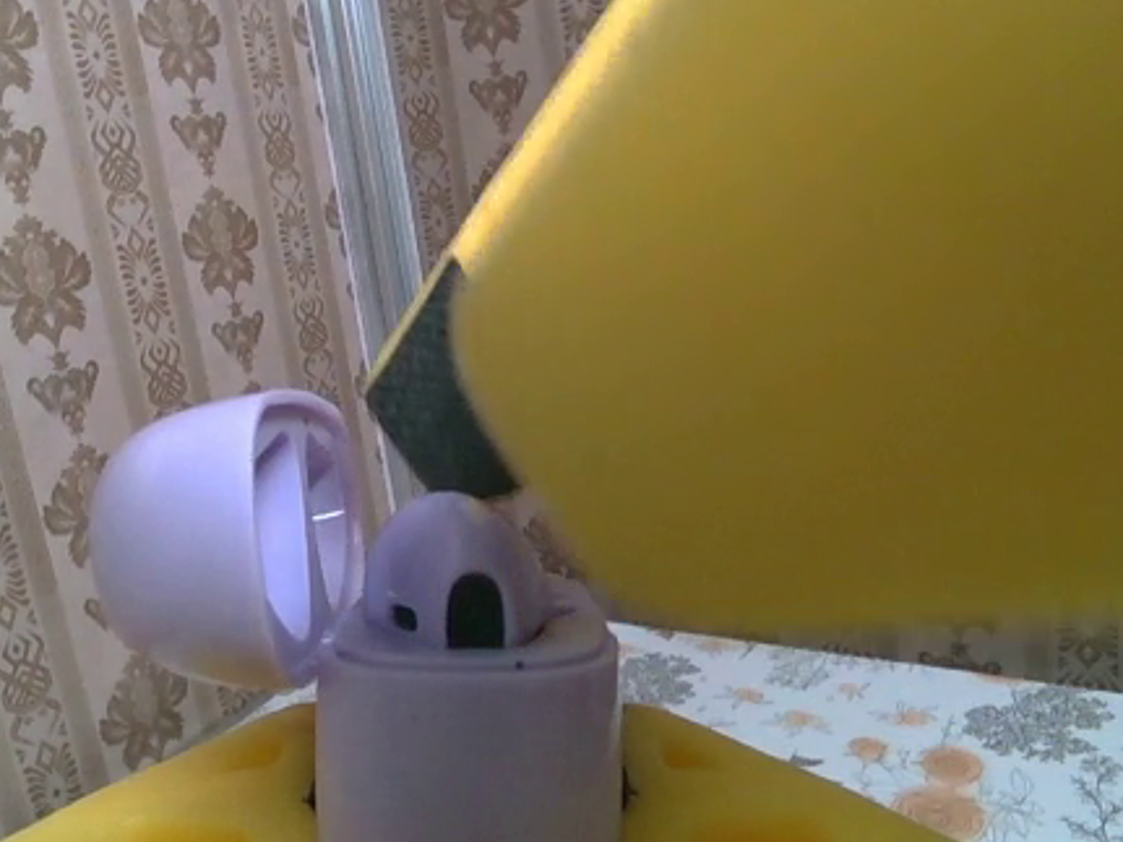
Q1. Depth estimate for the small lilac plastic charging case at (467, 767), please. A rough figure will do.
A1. around 58 mm

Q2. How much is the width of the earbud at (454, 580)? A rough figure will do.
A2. around 11 mm

